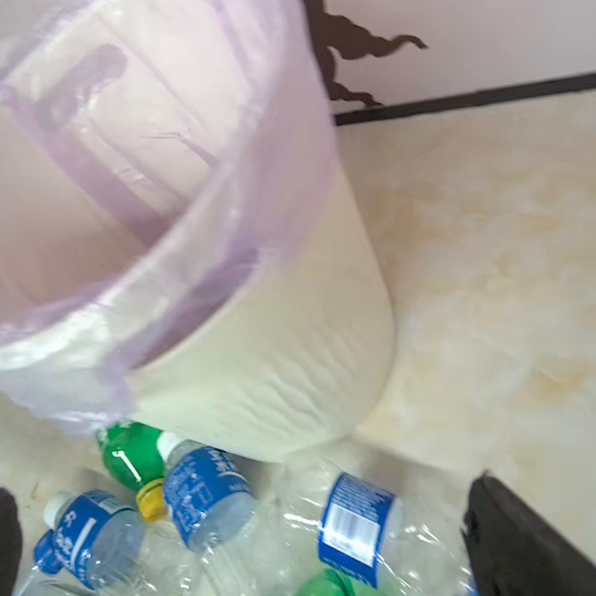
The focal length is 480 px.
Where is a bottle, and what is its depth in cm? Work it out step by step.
Pixel: (234, 541)
Edges: (189, 549), (257, 509)
Size in pixels = √((257 − 189)² + (549 − 509)²) = 79 px
Real size ≈ 5.8 cm
Distance = focal length × real size / size in pixels = 480 × 5.8 / 79 = 35.2 cm
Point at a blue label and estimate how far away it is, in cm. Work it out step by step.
Pixel: (358, 502)
Edges: (322, 522), (383, 535)
Size in pixels = √((383 − 322)² + (535 − 522)²) = 62 px
Real size ≈ 4.0 cm
Distance = focal length × real size / size in pixels = 480 × 4.0 / 62 = 31.0 cm
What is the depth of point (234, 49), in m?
0.34
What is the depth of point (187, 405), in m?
0.27
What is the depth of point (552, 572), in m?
0.07
